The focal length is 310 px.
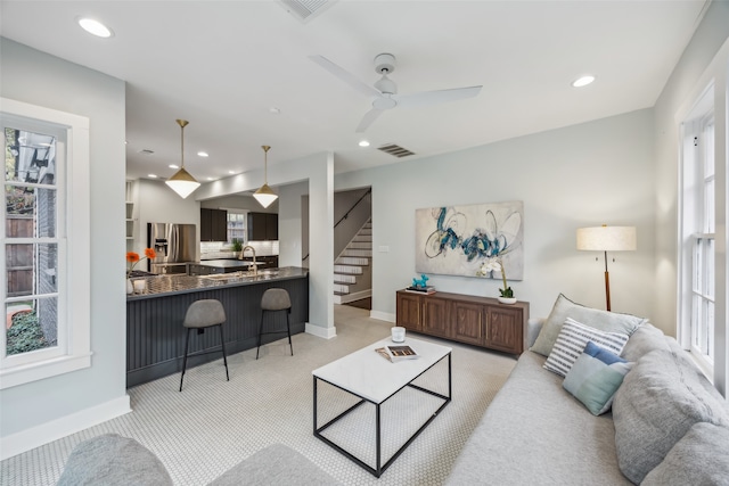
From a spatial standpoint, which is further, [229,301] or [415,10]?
[229,301]

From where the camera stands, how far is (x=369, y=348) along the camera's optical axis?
2.62 m

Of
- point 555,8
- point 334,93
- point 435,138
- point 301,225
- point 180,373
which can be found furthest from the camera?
point 301,225

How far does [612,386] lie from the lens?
172 centimetres

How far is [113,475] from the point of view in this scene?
36.7 inches

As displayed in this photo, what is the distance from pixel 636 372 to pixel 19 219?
3.93 metres

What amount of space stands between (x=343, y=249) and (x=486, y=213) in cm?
450

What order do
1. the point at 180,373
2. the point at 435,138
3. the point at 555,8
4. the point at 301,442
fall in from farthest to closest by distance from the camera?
the point at 435,138 > the point at 180,373 > the point at 301,442 > the point at 555,8

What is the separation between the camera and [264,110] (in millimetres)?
3180

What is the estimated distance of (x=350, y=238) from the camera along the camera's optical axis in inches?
327

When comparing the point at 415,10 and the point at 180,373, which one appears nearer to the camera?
the point at 415,10

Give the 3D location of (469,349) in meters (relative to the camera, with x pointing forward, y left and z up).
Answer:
(3.97, -1.37, -1.39)

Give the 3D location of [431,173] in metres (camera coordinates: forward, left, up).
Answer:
(4.85, -1.06, 1.10)

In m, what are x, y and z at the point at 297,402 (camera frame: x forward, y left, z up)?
(2.68, 0.59, -1.40)

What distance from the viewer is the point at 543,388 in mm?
1971

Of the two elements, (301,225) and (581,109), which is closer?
(581,109)

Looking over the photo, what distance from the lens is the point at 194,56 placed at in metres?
2.24

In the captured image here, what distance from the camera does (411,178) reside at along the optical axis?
5070 mm

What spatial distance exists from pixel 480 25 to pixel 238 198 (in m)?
7.84

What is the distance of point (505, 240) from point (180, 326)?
410 centimetres

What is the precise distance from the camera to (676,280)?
8.07ft

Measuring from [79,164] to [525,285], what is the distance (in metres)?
4.68

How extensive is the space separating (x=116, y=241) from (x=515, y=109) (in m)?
3.87
